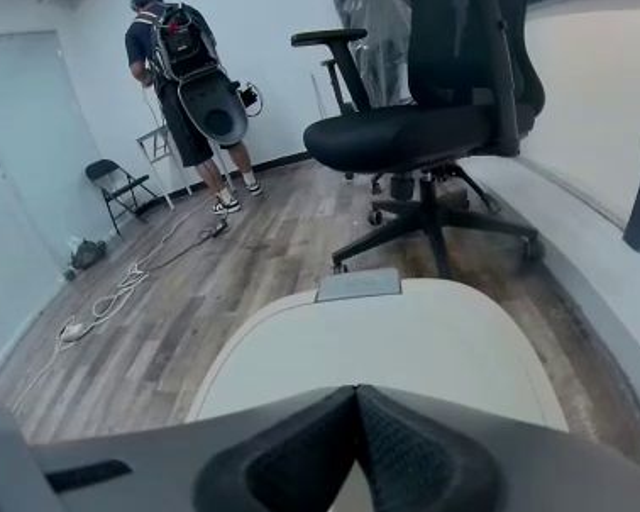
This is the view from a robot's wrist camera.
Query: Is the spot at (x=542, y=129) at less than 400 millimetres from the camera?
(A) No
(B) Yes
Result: (A)
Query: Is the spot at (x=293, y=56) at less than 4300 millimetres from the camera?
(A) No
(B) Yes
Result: (B)
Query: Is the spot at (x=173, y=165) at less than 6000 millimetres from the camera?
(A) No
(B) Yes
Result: (B)
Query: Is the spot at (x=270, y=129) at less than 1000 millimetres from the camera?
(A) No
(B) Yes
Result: (A)
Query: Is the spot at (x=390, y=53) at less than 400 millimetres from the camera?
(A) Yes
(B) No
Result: (B)
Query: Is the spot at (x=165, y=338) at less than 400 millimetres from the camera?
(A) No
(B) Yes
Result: (A)
